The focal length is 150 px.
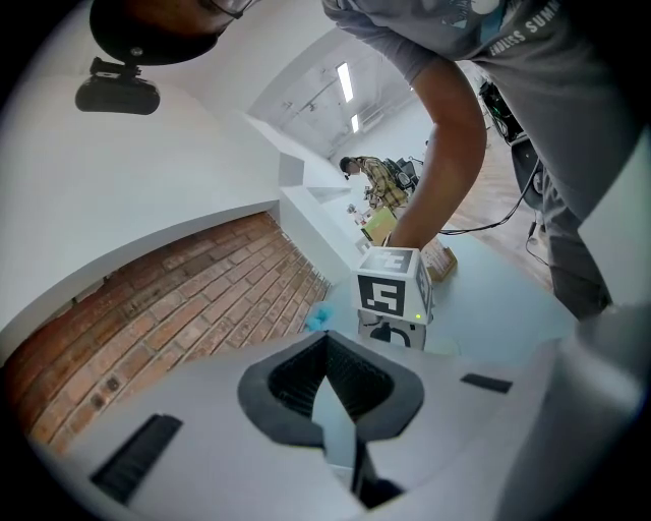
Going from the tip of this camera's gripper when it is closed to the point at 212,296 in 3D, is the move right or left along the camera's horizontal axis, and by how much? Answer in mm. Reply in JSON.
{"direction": "left", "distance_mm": 402}

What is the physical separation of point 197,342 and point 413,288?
556mm

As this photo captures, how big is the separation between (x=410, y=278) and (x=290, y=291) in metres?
0.70

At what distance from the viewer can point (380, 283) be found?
0.15 metres

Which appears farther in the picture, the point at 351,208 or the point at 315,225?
the point at 351,208

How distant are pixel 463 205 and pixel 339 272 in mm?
2374

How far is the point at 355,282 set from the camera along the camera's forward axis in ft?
0.56

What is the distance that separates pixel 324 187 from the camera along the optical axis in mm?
2008

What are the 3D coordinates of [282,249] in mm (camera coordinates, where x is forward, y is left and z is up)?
(890, 256, 45)

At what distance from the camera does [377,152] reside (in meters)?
4.19

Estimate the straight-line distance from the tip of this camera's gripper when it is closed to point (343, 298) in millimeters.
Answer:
677

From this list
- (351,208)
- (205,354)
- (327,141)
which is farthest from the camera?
(327,141)

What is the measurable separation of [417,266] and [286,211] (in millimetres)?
911

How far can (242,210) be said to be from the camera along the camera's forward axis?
65.6 centimetres

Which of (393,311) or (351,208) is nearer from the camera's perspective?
(393,311)

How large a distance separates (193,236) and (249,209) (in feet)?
0.98

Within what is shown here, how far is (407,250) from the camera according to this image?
6.79 inches

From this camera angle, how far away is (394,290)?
0.15m

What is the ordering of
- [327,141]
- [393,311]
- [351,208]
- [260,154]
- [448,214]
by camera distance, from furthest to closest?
[327,141] > [351,208] > [260,154] > [448,214] > [393,311]

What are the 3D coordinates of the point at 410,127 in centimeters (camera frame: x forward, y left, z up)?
(359.2, -267.1, 408.5)

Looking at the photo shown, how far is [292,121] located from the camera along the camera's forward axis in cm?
237.9

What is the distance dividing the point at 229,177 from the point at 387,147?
5.20 metres

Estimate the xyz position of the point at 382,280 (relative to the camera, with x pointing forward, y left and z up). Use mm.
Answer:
(148, -58, -23)

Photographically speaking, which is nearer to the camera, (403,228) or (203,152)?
(403,228)

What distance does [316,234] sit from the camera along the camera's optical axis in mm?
945

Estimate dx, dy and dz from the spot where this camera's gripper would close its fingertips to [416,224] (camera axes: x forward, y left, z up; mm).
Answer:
(89, -123, 101)

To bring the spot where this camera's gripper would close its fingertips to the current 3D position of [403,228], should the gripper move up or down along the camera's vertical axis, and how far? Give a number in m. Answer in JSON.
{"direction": "up", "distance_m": 0.097}
